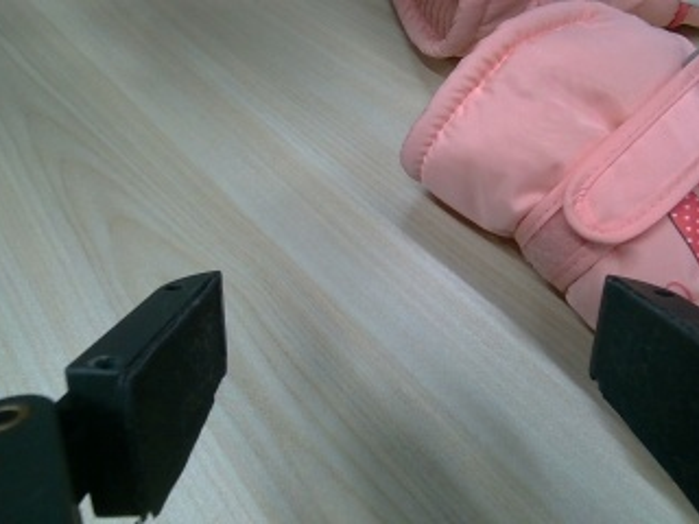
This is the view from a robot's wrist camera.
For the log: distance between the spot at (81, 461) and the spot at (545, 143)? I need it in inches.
4.7 inches
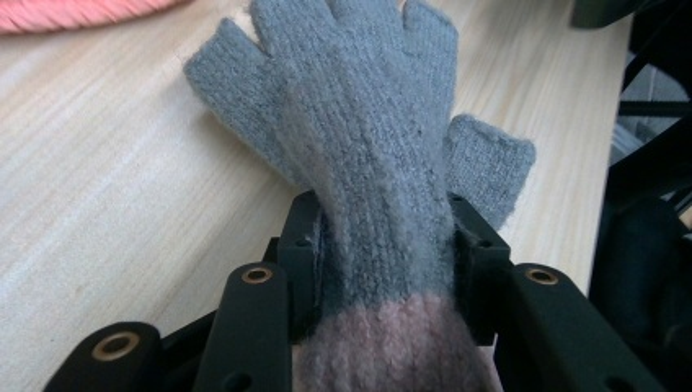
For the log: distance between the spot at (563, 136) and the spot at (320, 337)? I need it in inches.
6.8 inches
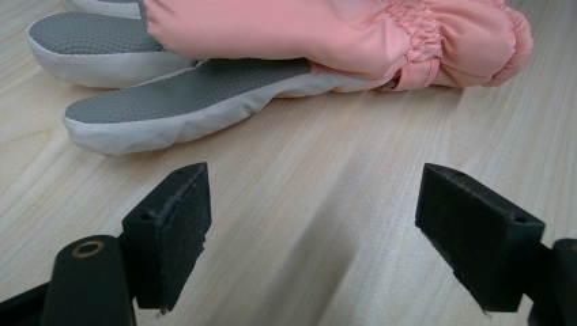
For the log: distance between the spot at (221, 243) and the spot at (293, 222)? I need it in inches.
1.2 inches
